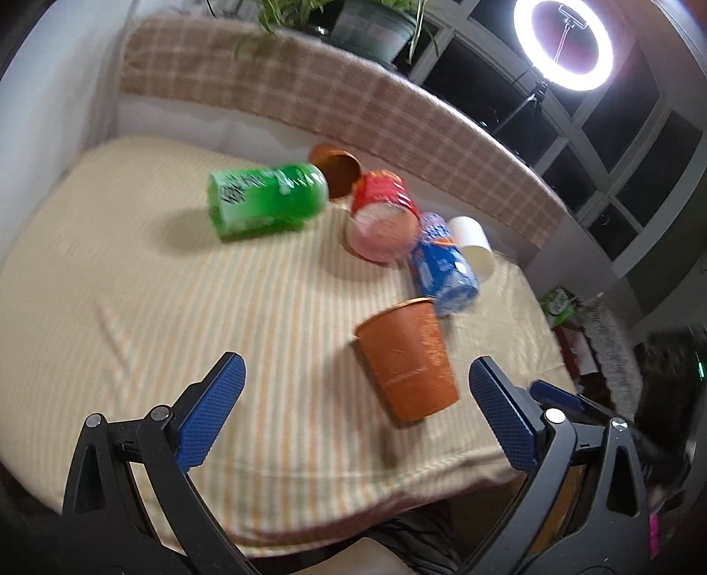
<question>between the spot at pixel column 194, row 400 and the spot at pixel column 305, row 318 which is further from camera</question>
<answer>The spot at pixel column 305, row 318.</answer>
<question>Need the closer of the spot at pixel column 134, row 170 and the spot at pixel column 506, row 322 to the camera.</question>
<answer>The spot at pixel column 134, row 170.</answer>
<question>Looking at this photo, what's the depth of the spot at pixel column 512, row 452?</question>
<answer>6.5 cm.</answer>
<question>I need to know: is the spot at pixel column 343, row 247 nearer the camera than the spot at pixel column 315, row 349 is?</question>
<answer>No.</answer>
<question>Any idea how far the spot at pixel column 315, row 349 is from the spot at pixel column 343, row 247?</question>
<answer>13.7 cm.</answer>
